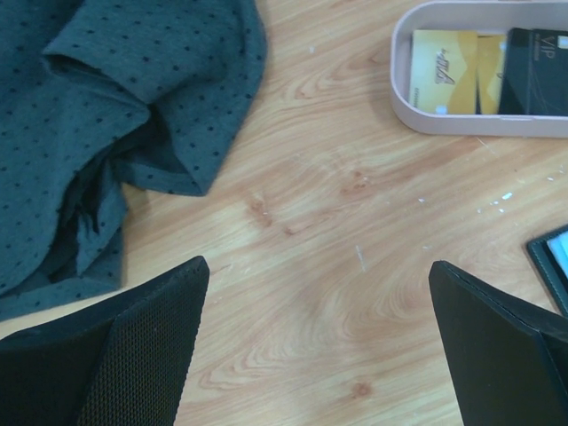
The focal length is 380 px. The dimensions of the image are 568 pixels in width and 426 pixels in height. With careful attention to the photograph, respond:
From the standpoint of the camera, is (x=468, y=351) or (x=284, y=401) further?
(x=284, y=401)

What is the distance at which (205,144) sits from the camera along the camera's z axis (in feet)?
1.120

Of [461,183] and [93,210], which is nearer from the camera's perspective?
[461,183]

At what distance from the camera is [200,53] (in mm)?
328

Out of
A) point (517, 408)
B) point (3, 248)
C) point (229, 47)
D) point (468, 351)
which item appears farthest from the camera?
point (3, 248)

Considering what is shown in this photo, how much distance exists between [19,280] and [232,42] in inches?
11.21

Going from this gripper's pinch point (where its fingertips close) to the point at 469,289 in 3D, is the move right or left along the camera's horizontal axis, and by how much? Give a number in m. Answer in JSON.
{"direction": "right", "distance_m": 0.040}

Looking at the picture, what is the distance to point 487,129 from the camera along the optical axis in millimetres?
293

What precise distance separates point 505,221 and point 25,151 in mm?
443

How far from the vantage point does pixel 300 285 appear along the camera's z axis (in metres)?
0.324

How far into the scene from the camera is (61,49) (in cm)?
27.8

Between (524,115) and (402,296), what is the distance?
167 mm

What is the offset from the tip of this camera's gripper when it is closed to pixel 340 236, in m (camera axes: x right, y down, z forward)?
(0.035, 0.000, 0.176)

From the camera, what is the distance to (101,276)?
333 millimetres

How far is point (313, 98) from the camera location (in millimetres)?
352

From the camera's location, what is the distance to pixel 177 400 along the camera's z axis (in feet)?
0.406

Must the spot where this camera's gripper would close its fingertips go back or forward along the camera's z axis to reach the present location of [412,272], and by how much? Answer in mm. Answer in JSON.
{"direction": "forward", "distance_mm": 158}

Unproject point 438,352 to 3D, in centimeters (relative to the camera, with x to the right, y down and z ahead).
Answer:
(12.3, 11.1, 29.1)

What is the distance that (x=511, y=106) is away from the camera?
0.980 feet

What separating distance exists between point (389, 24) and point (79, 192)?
0.308m

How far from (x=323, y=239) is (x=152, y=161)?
0.170m

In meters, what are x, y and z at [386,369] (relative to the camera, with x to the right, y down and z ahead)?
(0.082, 0.125, 0.297)

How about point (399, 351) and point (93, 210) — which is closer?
point (399, 351)

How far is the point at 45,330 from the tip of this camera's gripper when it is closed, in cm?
9.1

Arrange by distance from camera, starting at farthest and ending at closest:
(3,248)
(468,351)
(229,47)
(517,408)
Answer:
1. (3,248)
2. (229,47)
3. (468,351)
4. (517,408)

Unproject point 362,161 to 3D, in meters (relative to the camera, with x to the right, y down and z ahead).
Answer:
(0.069, -0.045, 0.332)
